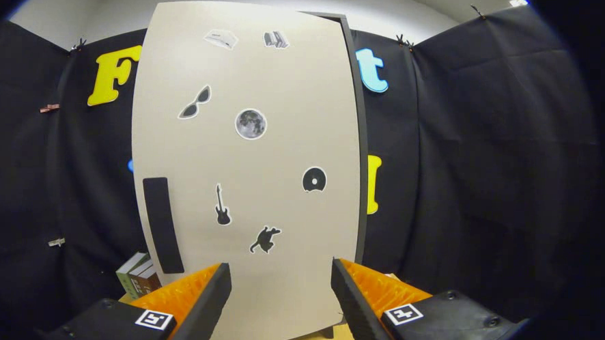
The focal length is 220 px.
I wonder if point (466, 183) is further away from the camera than point (433, 201).
Answer:
nope
How far is point (443, 61) from where the picture was taken?
Answer:
Point (443, 61) sits about 90.7 centimeters away.
how far away is point (405, 231) from the camera in this shot
Answer:
117.9 centimeters or so.
If I'm looking through this camera, how far away is point (200, 282)?
Answer:
Its depth is about 10.8 centimeters.
How far from the camera would you say point (403, 89) is?
Answer:
Estimated at 111.4 centimeters.
